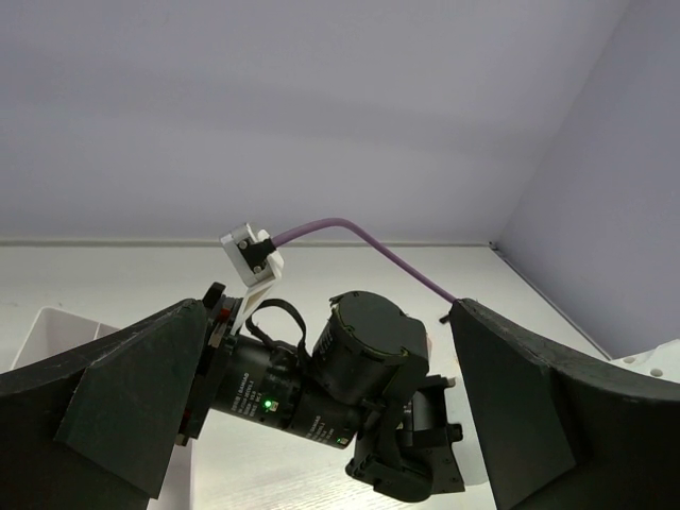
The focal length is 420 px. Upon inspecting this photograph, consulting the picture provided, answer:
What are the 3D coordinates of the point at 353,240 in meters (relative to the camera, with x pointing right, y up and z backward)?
(0.022, 0.044, -0.897)

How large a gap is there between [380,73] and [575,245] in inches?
22.74

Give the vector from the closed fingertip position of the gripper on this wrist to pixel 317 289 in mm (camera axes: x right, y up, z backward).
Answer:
(-40, -34, -585)

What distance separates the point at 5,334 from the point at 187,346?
20.17 inches

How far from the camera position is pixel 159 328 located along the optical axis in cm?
11.6

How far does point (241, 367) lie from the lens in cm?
27.7

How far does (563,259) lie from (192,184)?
2.670 feet

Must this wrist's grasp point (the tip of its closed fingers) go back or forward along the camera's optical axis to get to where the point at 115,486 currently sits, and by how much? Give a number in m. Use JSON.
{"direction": "back", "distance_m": 0.056}

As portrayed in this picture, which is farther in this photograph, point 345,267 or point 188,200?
point 345,267

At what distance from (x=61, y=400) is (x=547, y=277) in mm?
1064

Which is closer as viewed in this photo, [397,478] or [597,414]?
[597,414]

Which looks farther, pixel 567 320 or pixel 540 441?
pixel 567 320

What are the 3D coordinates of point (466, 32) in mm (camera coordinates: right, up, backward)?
(220, 406, -732)

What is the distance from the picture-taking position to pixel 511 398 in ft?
0.325

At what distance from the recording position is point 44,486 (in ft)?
0.241

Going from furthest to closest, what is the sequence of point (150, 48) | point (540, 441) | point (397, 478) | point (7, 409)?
point (150, 48), point (397, 478), point (540, 441), point (7, 409)

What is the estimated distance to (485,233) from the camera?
108.5cm

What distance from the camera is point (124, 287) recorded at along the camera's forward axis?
612 mm

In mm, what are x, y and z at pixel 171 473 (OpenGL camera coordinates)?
(-173, -214, -416)

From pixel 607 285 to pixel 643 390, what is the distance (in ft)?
3.102

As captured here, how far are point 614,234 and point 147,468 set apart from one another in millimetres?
965

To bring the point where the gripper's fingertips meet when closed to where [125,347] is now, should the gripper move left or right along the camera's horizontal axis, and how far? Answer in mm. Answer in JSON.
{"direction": "left", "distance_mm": 46}

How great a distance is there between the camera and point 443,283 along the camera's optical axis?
870mm

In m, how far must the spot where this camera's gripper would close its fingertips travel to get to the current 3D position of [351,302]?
0.127

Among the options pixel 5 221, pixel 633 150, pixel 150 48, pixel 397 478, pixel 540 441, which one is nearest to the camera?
pixel 540 441

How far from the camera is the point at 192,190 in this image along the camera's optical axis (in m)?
0.720

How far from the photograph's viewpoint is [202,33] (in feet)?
1.925
